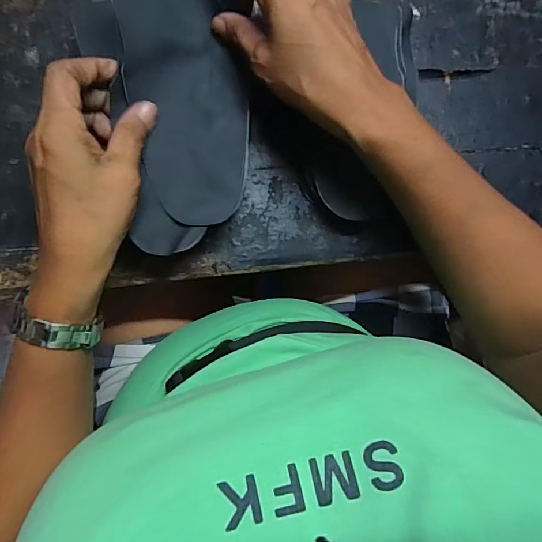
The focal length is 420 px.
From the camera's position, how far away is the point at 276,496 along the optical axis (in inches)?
6.38

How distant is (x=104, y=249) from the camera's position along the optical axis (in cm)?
24.3

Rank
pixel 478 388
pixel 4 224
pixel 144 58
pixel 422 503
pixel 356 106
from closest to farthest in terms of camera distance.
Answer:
pixel 422 503 → pixel 478 388 → pixel 356 106 → pixel 144 58 → pixel 4 224

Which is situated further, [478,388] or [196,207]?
[196,207]

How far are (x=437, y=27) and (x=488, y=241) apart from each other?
0.680ft

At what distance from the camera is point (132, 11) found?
26.2cm

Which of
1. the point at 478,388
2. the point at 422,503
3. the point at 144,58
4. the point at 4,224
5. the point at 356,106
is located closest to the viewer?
the point at 422,503

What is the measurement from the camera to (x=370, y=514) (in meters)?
0.16

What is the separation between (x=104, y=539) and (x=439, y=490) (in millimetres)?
120

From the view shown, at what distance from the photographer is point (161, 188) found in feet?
0.91

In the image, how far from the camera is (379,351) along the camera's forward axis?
20.5 centimetres

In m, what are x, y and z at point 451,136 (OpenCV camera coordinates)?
(0.150, -0.113, 0.343)

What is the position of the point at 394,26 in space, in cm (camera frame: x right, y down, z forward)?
(9.8, -19.5, 31.9)

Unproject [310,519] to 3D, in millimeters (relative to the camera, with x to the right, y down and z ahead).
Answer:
(14, 89, 160)

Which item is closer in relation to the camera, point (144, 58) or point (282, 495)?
point (282, 495)

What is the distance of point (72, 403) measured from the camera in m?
0.26

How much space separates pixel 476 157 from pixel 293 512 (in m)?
0.31

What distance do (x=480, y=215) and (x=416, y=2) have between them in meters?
0.21

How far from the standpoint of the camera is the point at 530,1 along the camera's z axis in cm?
34.9

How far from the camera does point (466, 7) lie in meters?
0.34

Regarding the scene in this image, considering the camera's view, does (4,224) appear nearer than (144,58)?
No

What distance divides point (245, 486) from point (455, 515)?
73 millimetres

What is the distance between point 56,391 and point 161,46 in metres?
0.23
